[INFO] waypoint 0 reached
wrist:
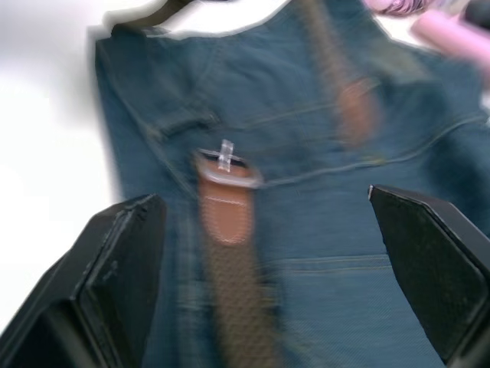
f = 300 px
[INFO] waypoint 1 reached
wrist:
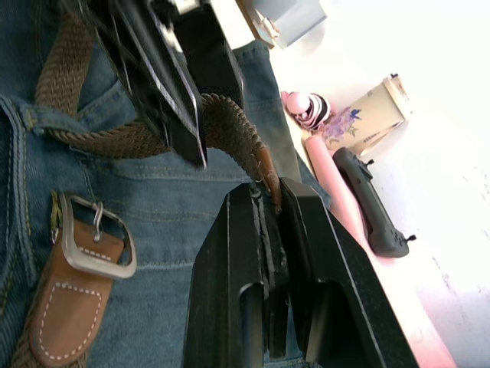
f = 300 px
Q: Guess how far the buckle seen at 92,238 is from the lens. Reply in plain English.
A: The camera depth at the buckle seen at 92,238 is 12.8 cm.
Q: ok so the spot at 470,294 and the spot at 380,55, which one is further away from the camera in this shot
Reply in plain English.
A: From the camera's viewpoint, the farther of the spot at 470,294 and the spot at 380,55 is the spot at 380,55.
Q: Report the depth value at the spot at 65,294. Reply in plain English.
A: Relative to the camera, the spot at 65,294 sits at a depth of 11.2 cm.
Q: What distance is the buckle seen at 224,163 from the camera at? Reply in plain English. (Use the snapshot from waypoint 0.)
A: Along the camera's viewing axis, the buckle seen at 224,163 is 20.4 cm out.
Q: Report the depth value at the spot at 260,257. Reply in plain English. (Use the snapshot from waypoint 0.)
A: From where the picture was taken, the spot at 260,257 is about 17.8 cm away.
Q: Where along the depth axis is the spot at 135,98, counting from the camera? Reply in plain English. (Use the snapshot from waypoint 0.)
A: From the lens, the spot at 135,98 is about 24.1 cm away.
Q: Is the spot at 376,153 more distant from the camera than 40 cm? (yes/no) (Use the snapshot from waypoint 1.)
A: Yes
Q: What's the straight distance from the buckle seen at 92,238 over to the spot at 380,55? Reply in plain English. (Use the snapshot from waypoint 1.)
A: As the crow flies, the buckle seen at 92,238 to the spot at 380,55 is 69.1 cm.
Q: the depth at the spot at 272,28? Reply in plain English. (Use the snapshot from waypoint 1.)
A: The depth of the spot at 272,28 is 72.7 cm.
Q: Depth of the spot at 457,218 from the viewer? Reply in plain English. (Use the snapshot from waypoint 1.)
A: From the lens, the spot at 457,218 is about 49.5 cm away.
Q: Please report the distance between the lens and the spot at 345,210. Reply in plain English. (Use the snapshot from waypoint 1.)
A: The camera sees the spot at 345,210 at a depth of 48.2 cm.
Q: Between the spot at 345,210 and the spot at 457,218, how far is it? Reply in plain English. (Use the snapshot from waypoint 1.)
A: The distance of the spot at 457,218 from the spot at 345,210 is about 19.5 cm.
